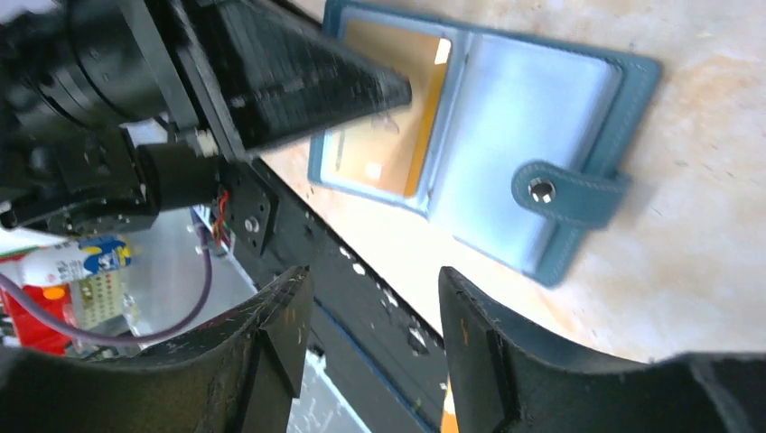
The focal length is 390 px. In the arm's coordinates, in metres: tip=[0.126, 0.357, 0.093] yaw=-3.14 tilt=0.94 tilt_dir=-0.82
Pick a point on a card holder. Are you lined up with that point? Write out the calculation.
Card holder: pixel (562, 180)
Going straight down, the gripper lands at: (467, 236)
Offset right in the picture ~ 0.049 m
Offset up in the picture ~ 0.036 m
Picture right, in the arm's axes = (cos(yaw), sin(yaw)) = (cos(-3.14), sin(-3.14)) = (-1.000, -0.002)
Picture up, in the arm's axes = (-sin(yaw), cos(yaw)) = (0.002, -1.000)
Move = offset right * picture right + offset up * picture up = 0.049 * (-1.000, -0.002) + 0.036 * (0.002, -1.000) = (-0.049, -0.036) m
New position = tip + move = (0.126, 0.357) + (-0.049, -0.036) = (0.077, 0.321) m
Length of the move = sqrt((-0.049)**2 + (-0.036)**2) = 0.061 m
Lined up (within 0.02 m)? 0.061 >= 0.02, so no
